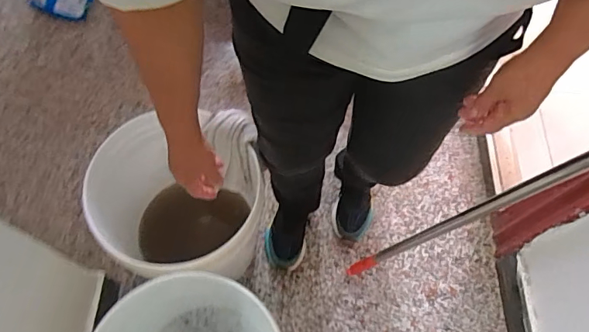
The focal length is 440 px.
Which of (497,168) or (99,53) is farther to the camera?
(99,53)

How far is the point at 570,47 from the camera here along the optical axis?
1.369 ft

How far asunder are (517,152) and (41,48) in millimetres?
1442

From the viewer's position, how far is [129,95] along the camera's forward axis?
1.289m

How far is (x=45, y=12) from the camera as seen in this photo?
137.4 centimetres

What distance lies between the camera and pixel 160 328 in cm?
91.7

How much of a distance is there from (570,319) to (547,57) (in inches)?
24.28

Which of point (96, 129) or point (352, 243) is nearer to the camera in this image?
point (352, 243)

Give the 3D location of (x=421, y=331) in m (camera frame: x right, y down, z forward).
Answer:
(0.300, 0.390, 1.043)

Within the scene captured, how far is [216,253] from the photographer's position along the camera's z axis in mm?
750

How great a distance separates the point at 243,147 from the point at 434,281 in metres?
0.612

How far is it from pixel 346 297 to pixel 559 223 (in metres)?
0.485

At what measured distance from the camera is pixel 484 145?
121.8 cm

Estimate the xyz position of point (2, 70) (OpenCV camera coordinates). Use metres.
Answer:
(-0.871, -0.286, 1.320)

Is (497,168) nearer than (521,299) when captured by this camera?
No

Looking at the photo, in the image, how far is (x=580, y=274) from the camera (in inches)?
31.88

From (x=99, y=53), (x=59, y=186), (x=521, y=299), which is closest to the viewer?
(x=521, y=299)

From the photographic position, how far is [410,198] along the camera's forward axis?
1.182m

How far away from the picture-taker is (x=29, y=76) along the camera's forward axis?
1.309 m

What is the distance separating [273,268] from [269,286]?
0.043 m

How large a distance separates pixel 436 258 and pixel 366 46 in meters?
0.836

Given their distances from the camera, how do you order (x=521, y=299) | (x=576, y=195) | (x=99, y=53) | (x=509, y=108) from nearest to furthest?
1. (x=509, y=108)
2. (x=576, y=195)
3. (x=521, y=299)
4. (x=99, y=53)

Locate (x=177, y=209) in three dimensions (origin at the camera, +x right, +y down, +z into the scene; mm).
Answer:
(-277, 104, 1052)
